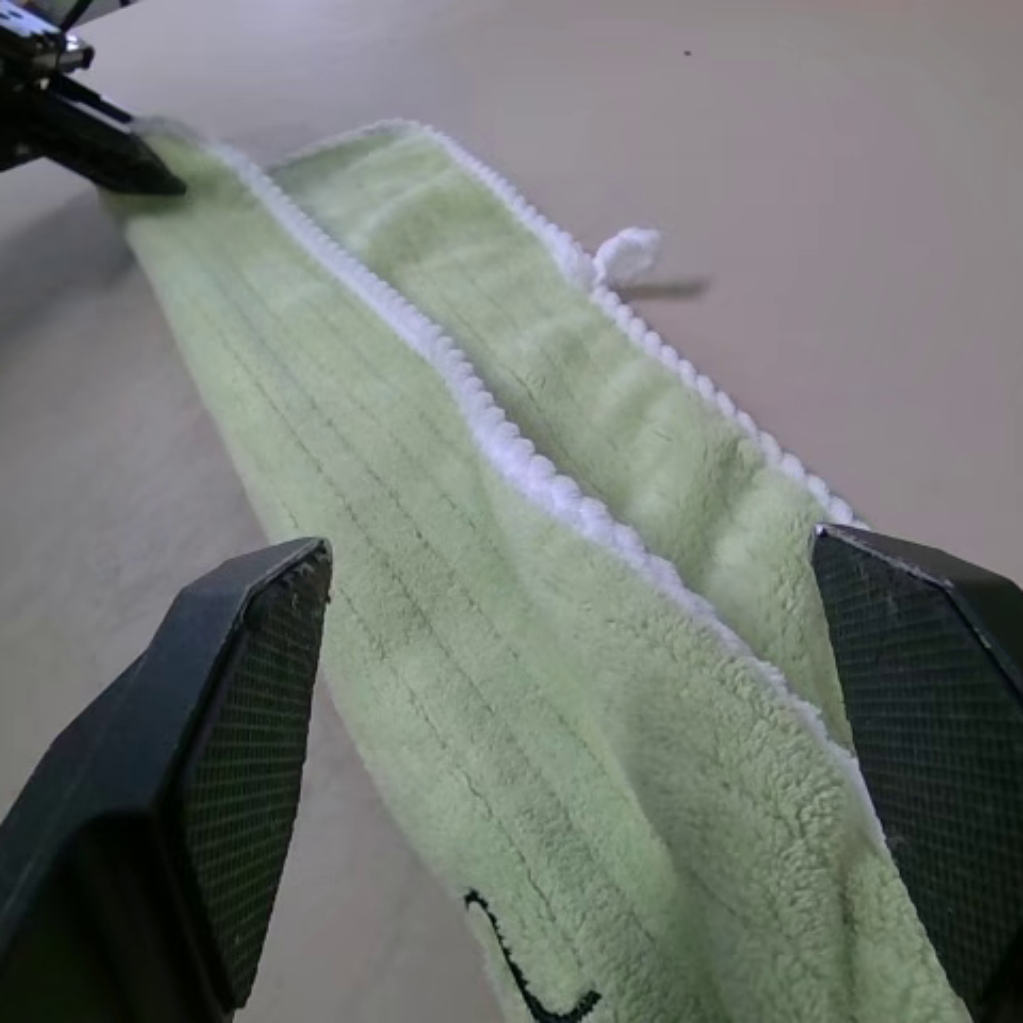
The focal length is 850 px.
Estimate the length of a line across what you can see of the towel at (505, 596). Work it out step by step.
True size ~ 12.6 cm
Opposite edges: (328, 676), (799, 465)
Size in the image = sqrt((799 - 328)**2 + (676 - 465)**2) = 516 px
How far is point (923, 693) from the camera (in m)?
0.076
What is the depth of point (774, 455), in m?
0.220
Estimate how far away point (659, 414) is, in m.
0.240
